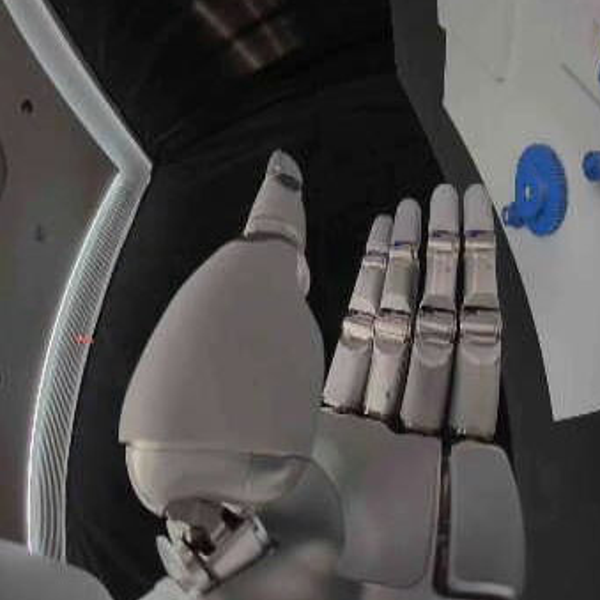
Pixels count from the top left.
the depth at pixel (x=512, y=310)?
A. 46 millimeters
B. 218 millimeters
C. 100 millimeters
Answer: B
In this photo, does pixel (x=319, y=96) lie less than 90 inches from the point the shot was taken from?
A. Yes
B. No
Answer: A
